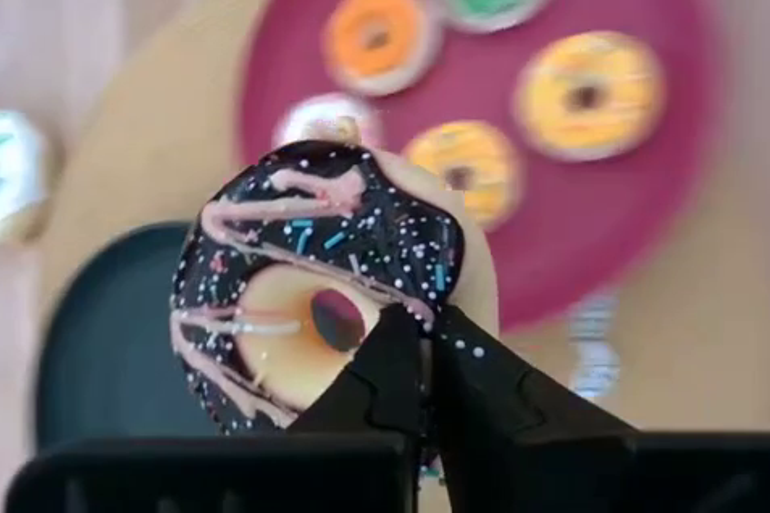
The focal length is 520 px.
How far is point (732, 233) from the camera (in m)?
0.203
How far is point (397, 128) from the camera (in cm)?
24.4
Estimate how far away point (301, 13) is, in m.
0.251
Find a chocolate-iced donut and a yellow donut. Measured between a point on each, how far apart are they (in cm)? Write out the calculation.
Chocolate-iced donut: at (313, 228), depth: about 11.2 cm
Yellow donut: at (590, 92), depth: about 21.2 cm
Offset in the image plane: about 11.7 cm
Depth offset = 21.2 - 11.2 = 10.0 cm
Total distance = sqrt(offset in the image plane^2 + depth offset^2) = sqrt(11.7^2 + 10.0^2) = 15.4 cm
